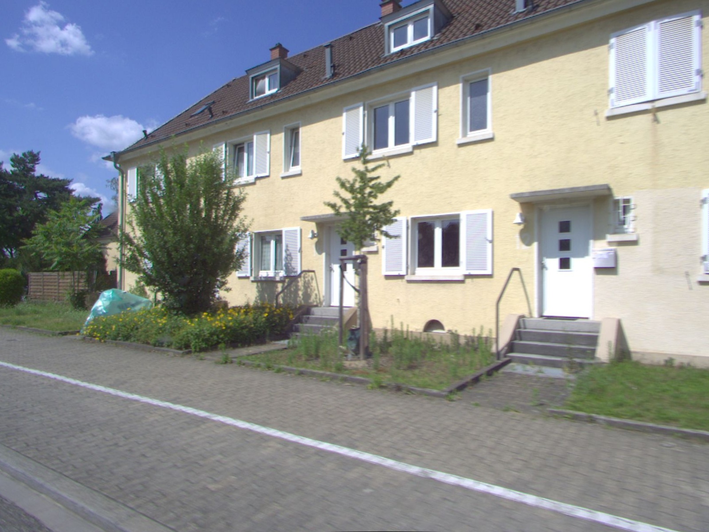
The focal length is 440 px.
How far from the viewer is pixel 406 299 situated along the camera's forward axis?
33.7 feet

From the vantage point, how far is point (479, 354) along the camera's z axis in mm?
8436

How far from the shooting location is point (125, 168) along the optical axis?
18.7 meters

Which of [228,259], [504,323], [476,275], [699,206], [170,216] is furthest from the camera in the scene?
[228,259]

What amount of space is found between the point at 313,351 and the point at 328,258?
14.2 ft

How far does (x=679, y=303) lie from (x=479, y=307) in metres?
3.55

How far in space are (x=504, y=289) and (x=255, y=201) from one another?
337 inches

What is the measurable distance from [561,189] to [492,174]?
145cm

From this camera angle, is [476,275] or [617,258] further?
[476,275]

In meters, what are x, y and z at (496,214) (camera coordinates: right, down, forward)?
(2.99, -1.04, 9.01)

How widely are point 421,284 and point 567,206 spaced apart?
3.50 metres

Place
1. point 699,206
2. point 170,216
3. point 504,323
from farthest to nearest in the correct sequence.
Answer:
1. point 170,216
2. point 504,323
3. point 699,206

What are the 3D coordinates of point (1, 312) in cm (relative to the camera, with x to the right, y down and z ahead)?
(-1372, 177, 1793)

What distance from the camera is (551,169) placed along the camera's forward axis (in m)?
8.32

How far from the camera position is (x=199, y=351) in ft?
29.7

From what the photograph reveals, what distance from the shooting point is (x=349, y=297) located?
11582 millimetres

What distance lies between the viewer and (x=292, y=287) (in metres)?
12.6

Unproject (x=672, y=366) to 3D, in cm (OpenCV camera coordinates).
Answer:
(519, 158, 675)

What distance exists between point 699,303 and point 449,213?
4880 mm

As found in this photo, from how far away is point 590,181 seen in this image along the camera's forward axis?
7.89 metres

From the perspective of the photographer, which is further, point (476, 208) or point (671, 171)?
point (476, 208)

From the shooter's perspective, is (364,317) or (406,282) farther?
(406,282)

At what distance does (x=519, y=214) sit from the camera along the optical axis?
27.7 ft
